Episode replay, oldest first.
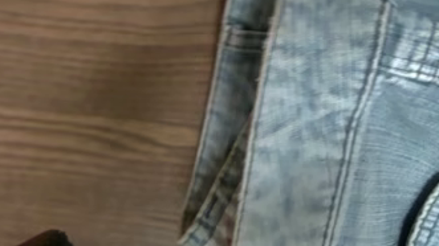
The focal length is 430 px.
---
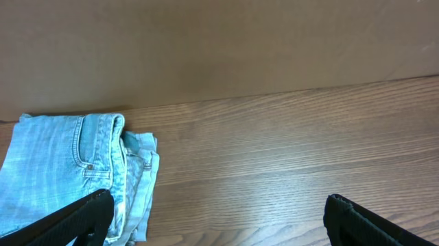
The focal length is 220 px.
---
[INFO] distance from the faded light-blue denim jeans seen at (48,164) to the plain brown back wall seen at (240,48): 15.2 inches.
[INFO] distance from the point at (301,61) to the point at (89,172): 15.9 inches.
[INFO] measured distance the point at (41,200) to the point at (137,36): 13.0 inches.
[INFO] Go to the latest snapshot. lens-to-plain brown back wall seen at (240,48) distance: 12.2 inches.
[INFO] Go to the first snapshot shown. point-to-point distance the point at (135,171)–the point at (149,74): 2.2 inches.
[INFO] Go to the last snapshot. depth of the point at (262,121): 17.7 inches.
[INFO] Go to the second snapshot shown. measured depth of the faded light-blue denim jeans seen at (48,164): 15.4 inches.
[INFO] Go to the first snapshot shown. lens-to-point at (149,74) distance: 9.4 inches.
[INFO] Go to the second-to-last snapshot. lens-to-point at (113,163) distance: 9.9 inches.
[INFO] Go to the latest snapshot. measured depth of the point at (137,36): 10.6 inches.
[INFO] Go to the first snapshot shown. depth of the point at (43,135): 9.9 inches.
